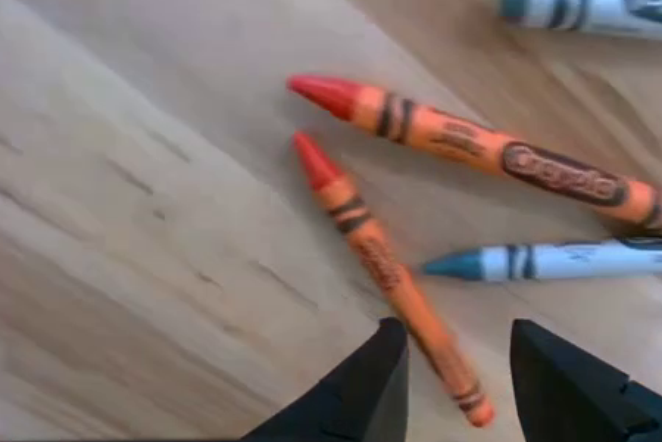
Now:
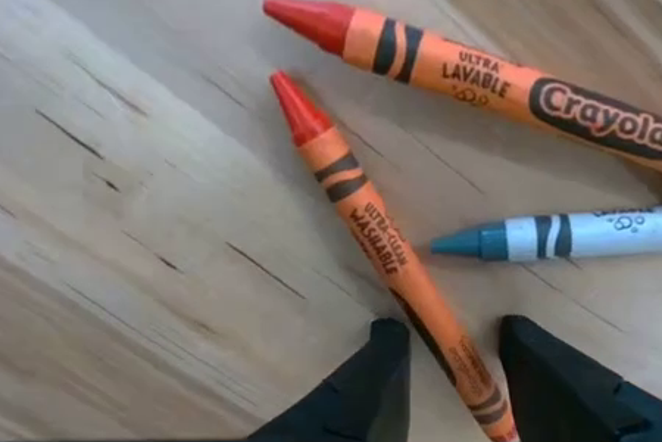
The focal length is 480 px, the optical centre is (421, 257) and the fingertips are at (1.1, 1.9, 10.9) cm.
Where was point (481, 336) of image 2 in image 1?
[464, 339]
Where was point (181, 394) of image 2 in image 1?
[211, 381]
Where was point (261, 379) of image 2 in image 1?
[277, 371]
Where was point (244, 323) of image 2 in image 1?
[267, 325]
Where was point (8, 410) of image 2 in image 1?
[62, 394]
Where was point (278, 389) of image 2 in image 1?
[293, 379]
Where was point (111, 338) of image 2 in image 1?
[155, 338]
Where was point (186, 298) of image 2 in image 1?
[218, 305]
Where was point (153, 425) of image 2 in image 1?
[186, 405]
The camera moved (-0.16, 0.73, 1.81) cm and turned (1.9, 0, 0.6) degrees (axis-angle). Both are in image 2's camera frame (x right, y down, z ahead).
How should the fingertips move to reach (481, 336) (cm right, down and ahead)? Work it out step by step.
Same point in image 1: (464, 339)
Lens distortion: small
Corrected for the turn = (464, 339) rotated by (-1.9, 0, -0.6) degrees = (465, 355)
Shift in y = 355 − 336 = 19 px
Pixels from centre = 355 − 257 = 98 px
Depth = (focal length × move down − pixels from centre × move ahead) ÷ shift = (480 × 0.73 − 98 × 1.81) ÷ 19 = (350.4 − 177.38) ÷ 19 = 173.02 ÷ 19 = 9.1 cm
Right of the camera = (x − centre x) × depth ÷ focal length = (481 − 421) × 9.1 ÷ 480 = 1.1 cm
Down from the camera = (y − centre y) × depth ÷ focal length = (336 − 257) × 9.1 ÷ 480 = 1.5 cm
From the fingertips = (right, down, depth) − fingertips = (1.1, 1.5, 9.1) − (1.1, 1.9, 10.9) = (0.0, -0.4, -1.8) cm
Between the fingers? yes
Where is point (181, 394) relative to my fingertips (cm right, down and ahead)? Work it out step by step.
Same point in image 1: (211, 381)
Lens distortion: small
Corrected for the turn = (211, 381) rotated by (-1.9, 0, -0.6) degrees = (210, 400)
Shift in x = 210 − 181 = 29 px
Pixels from centre = 210 − 421 = -211 px
Depth = (focal length × move right − pixels from centre × move ahead) ÷ shift = (480 × (-0.16) − (-211) × 1.81) ÷ 29 = (-76.8 − (-381.91)) ÷ 29 = 305.11 ÷ 29 = 10.5 cm
Right of the camera = (x − centre x) × depth ÷ focal length = (181 − 421) × 10.5 ÷ 480 = -5.2 cm
Down from the camera = (y − centre y) × depth ÷ focal length = (394 − 257) × 10.5 ÷ 480 = 3.0 cm
From the fingertips = (right, down, depth) − fingertips = (-5.2, 3.0, 10.5) − (1.1, 1.9, 10.9) = (-6.3, 1.1, -0.4) cm
Between the fingers? no
